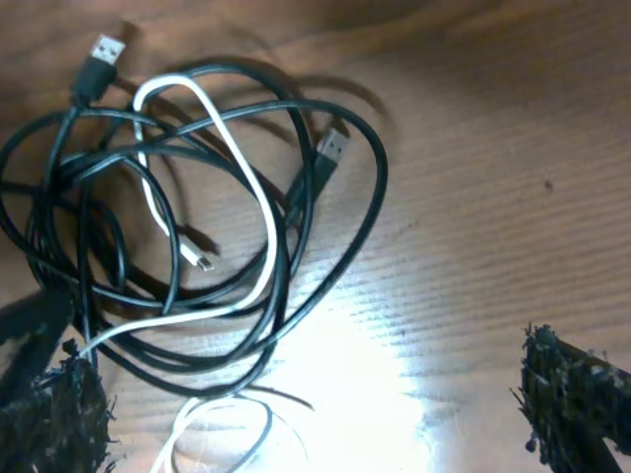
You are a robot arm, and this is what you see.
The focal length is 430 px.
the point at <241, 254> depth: 8.7 inches
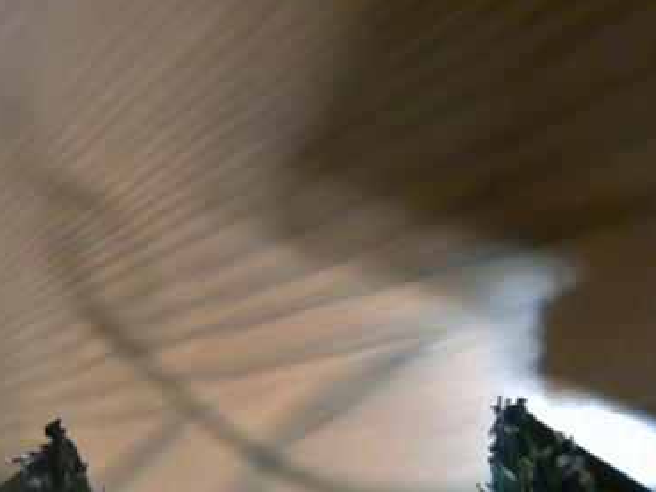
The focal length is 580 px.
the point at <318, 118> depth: 4.8 inches
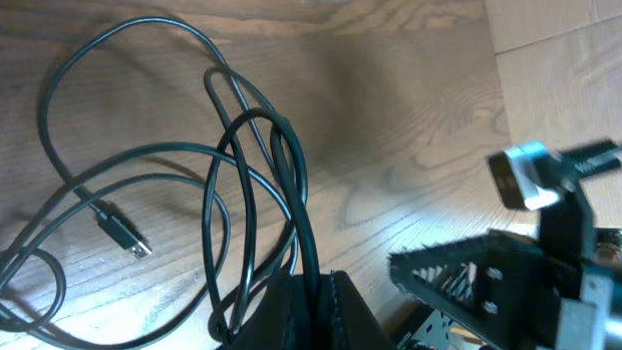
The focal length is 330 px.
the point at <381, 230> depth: 16.9 inches
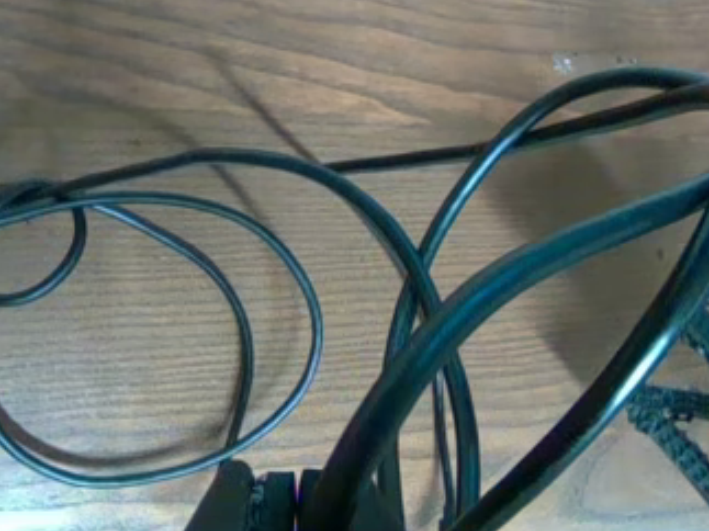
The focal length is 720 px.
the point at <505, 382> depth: 15.6 inches
